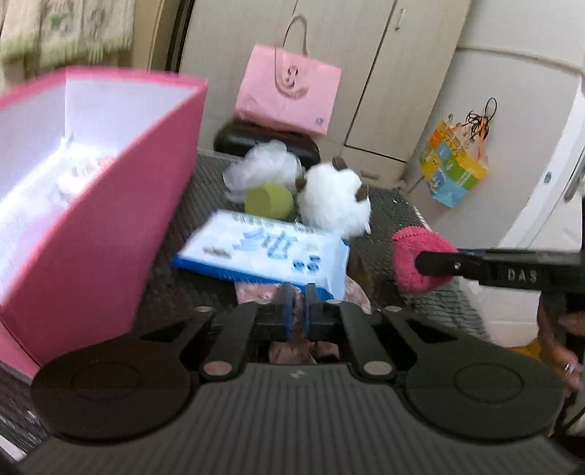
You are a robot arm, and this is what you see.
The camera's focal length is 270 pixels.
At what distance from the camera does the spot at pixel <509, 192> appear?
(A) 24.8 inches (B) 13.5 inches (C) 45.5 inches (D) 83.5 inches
A
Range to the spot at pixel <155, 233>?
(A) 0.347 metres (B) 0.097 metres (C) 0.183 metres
C
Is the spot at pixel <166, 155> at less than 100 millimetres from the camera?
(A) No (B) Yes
A
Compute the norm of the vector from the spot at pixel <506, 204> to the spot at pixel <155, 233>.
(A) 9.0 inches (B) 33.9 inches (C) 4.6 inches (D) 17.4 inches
B
